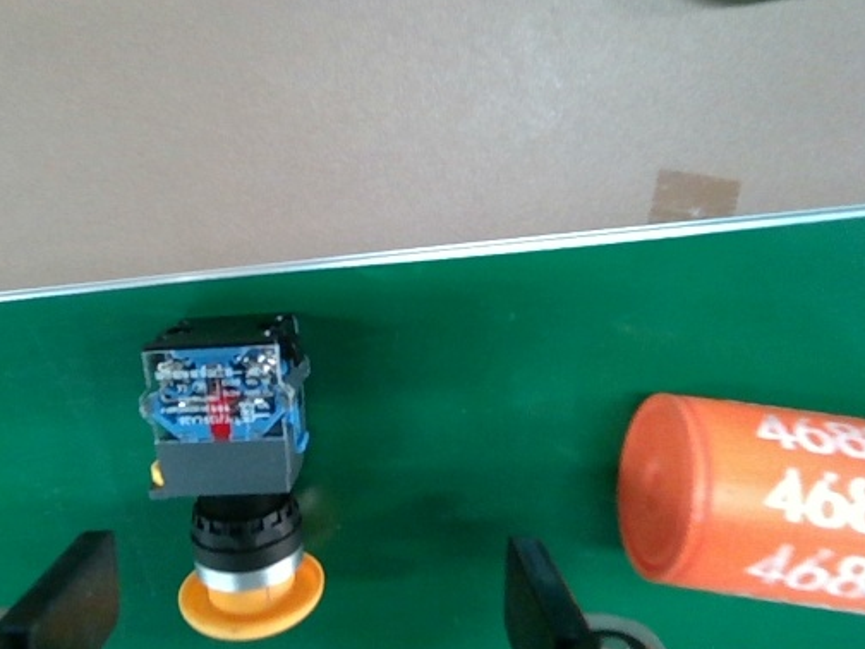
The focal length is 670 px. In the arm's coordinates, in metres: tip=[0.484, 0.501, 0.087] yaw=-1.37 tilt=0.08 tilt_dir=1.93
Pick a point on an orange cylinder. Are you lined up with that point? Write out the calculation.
Orange cylinder: at (759, 502)
Going straight down, the gripper lands at: (329, 510)
Offset right in the image ~ 0.101 m
Offset up in the image ~ 0.017 m
Image right, in the arm's axes = (cos(yaw), sin(yaw)) = (cos(-1.37), sin(-1.37)) = (0.199, -0.980)
Image up, in the arm's axes = (-sin(yaw), cos(yaw)) = (0.980, 0.199)
Move = offset right * image right + offset up * image up = 0.101 * (0.199, -0.980) + 0.017 * (0.980, 0.199) = (0.037, -0.096) m
Goal = tip + move = (0.484, 0.501) + (0.037, -0.096) = (0.521, 0.405) m
Distance to move = sqrt(0.037**2 + (-0.096)**2) = 0.103 m
Lined up (within 0.02 m)? 0.103 >= 0.02, so no
